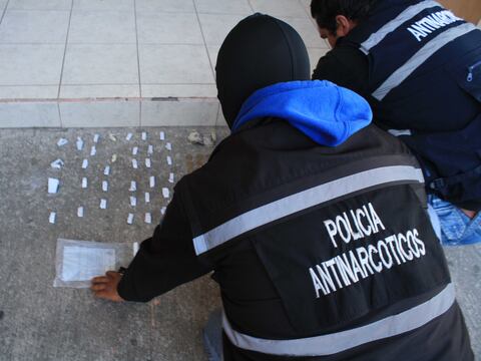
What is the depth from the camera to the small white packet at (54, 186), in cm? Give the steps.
Edges: (53, 178), (53, 193)
True size across the view: about 7.8 cm
Size in pixels = 193 - 178 = 15 px
Focal length: about 400 px
Distance from the camera = focal length * true size / size in pixels = 400 * 7.8 / 15 = 208.0 cm
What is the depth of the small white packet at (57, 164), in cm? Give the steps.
Edges: (50, 164), (64, 164)
True size across the view: about 7.1 cm
Size in pixels = 64 - 50 = 14 px
Distance from the camera = focal length * true size / size in pixels = 400 * 7.1 / 14 = 202.9 cm
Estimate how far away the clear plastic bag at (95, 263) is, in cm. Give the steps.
Edges: (56, 247), (137, 251)
True size across the view: about 36.0 cm
Size in pixels = sqrt((137 - 56)^2 + (251 - 247)^2) = 81 px
Distance from the camera = focal length * true size / size in pixels = 400 * 36.0 / 81 = 177.8 cm
